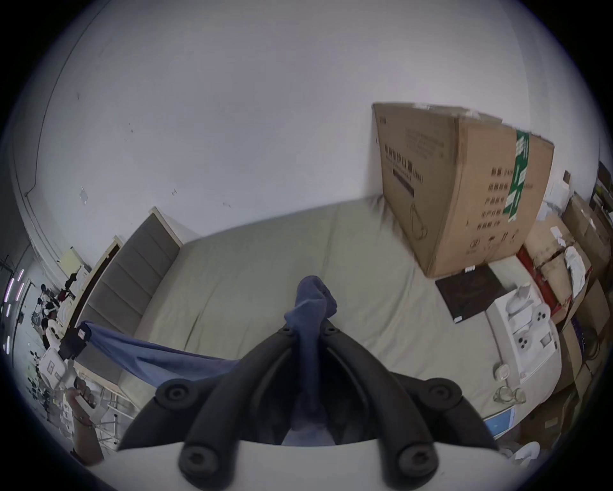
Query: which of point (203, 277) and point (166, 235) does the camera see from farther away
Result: point (166, 235)
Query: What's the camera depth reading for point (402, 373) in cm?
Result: 35.1
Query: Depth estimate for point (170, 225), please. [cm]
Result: 114.5
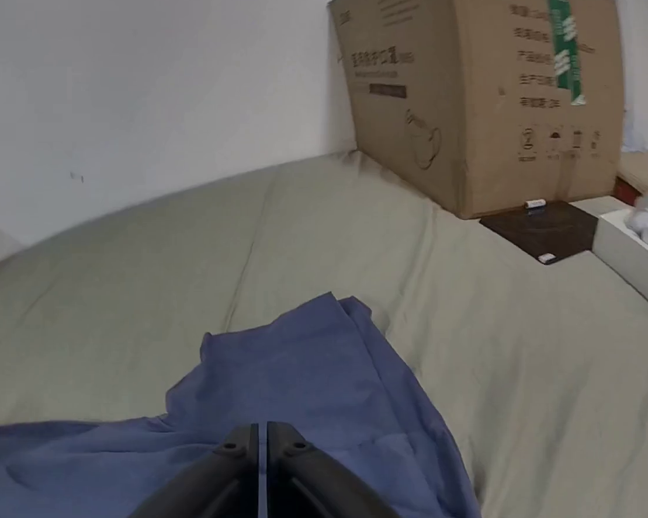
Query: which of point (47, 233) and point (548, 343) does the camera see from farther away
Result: point (47, 233)
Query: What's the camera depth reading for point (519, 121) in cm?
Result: 50.9
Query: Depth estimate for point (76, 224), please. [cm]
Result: 93.3
